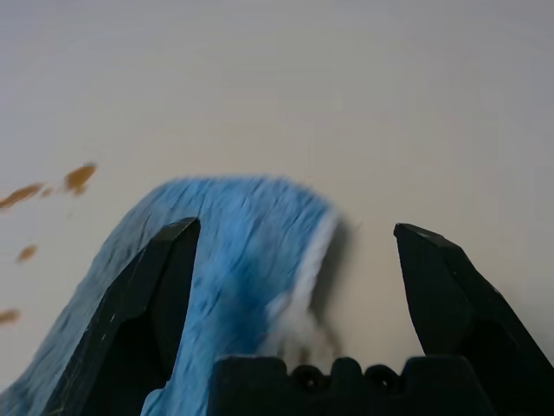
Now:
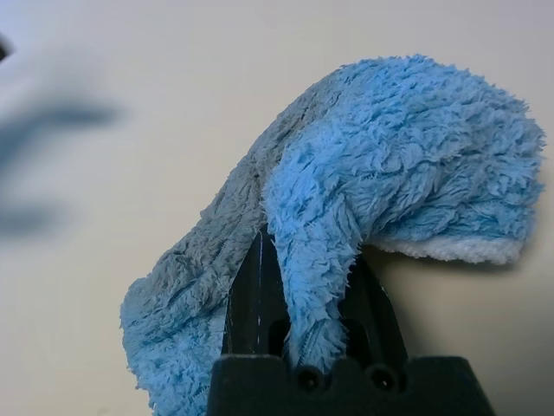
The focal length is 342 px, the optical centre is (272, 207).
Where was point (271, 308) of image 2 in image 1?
on the gripper
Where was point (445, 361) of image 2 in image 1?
on the gripper
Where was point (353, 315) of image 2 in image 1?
on the gripper
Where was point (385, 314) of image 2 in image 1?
on the gripper
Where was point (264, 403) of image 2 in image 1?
on the gripper
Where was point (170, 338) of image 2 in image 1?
out of view
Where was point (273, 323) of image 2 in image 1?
on the gripper
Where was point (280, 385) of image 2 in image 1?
on the gripper
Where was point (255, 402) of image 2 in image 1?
on the gripper
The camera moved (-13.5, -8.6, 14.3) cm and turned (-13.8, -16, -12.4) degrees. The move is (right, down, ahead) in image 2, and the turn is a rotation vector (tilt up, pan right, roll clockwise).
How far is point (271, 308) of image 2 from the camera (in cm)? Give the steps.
Match in image 1: it moves with the camera, so can't triangulate
Estimated depth: about 8.1 cm
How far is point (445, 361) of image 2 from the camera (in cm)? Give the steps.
Match in image 1: it moves with the camera, so can't triangulate
Estimated depth: about 6.3 cm
